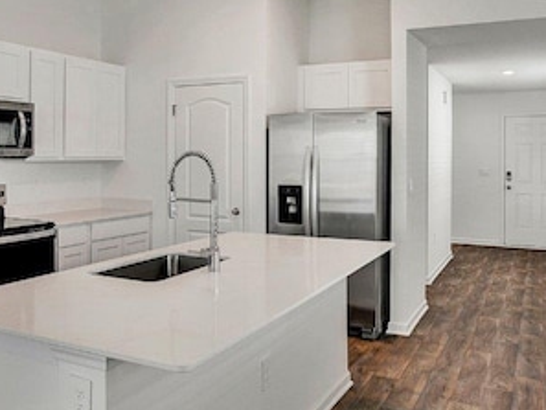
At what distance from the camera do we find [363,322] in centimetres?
489

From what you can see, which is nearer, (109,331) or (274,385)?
(109,331)

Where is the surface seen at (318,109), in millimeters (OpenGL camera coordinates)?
(401, 846, -5670)

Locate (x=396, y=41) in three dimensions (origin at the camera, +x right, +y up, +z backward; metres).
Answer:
(0.93, 1.24, -4.91)

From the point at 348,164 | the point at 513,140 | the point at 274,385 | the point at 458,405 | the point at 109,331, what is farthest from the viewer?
the point at 513,140

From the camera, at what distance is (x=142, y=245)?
5.44m

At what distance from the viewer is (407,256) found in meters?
5.13

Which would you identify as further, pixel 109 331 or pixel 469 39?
pixel 469 39

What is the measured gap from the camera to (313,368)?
320 centimetres

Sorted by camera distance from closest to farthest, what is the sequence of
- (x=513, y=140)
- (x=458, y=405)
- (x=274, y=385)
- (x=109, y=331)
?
(x=109, y=331) → (x=274, y=385) → (x=458, y=405) → (x=513, y=140)

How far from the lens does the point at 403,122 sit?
16.3 ft

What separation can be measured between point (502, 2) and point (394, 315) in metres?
2.41

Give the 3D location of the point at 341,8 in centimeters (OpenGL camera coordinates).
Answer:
(61, 178, -581)

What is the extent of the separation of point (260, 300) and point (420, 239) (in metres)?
3.66

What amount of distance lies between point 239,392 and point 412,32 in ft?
11.2

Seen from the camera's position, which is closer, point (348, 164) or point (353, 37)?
point (348, 164)

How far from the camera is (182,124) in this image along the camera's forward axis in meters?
5.40

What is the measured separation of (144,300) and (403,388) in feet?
7.07

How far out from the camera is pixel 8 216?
4.75m

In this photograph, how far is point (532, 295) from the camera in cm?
637

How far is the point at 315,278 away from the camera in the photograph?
99.6 inches

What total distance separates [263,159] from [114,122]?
140 centimetres

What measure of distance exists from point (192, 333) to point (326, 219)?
328 cm
